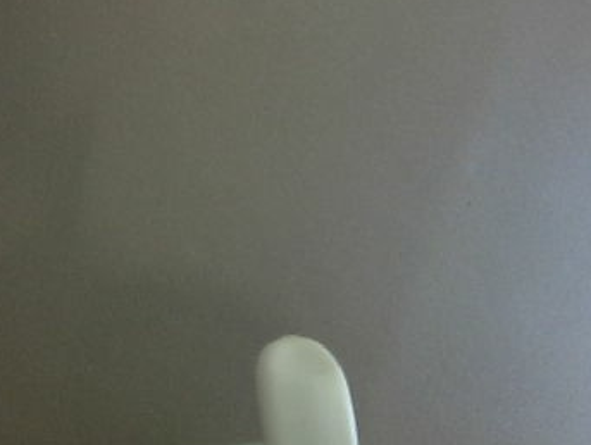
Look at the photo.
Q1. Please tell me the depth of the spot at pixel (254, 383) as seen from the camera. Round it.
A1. Close to 24 cm.

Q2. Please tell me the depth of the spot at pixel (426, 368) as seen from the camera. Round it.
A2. Close to 28 cm.

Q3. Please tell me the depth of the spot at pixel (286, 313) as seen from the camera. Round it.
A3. Close to 25 cm.

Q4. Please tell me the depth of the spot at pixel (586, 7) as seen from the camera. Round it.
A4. Close to 32 cm.

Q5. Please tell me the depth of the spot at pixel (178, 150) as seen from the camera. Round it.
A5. Close to 22 cm.

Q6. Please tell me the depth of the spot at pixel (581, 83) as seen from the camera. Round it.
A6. Close to 32 cm.

